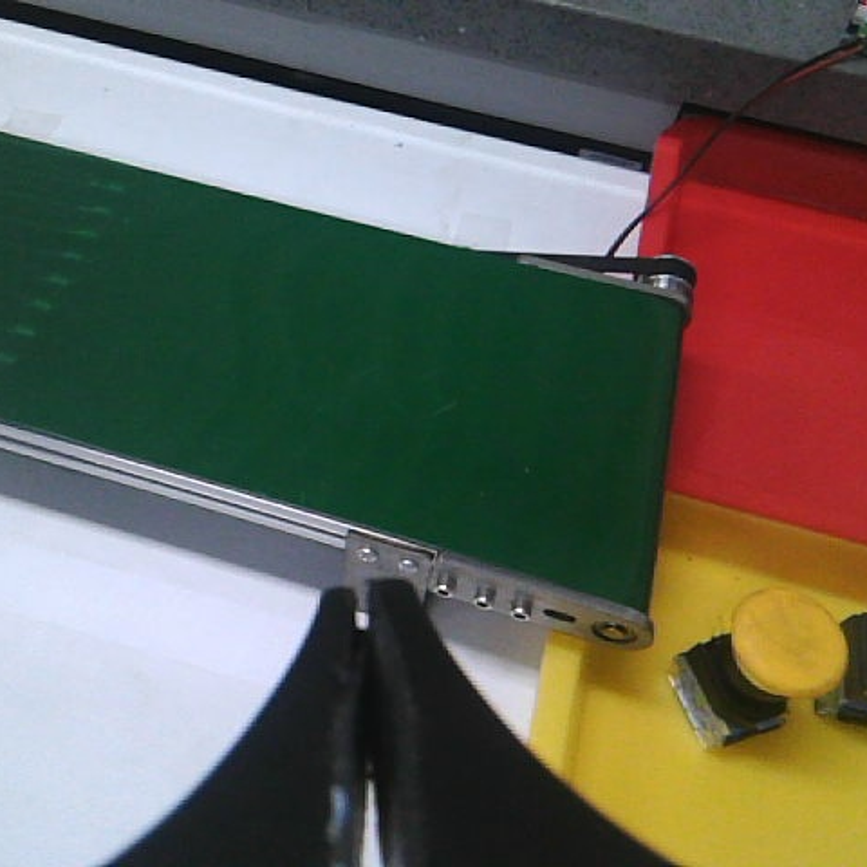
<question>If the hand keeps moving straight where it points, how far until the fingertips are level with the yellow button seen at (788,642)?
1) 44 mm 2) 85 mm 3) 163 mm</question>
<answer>3</answer>
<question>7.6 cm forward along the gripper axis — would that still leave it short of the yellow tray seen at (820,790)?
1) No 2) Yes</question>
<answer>2</answer>
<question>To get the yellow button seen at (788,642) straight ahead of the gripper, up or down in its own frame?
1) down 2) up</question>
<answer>1</answer>
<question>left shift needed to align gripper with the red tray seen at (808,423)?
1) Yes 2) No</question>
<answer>2</answer>
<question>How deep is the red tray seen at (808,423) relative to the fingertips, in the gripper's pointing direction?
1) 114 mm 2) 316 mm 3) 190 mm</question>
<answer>2</answer>
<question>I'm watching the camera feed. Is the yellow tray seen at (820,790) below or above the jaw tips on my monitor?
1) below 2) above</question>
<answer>1</answer>
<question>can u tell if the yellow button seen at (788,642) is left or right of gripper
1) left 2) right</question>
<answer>2</answer>
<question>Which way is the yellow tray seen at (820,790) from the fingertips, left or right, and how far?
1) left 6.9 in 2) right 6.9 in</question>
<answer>2</answer>
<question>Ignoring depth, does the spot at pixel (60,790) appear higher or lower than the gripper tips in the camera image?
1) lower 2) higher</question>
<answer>1</answer>
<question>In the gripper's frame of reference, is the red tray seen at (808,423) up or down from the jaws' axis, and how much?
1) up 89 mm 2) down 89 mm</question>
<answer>2</answer>
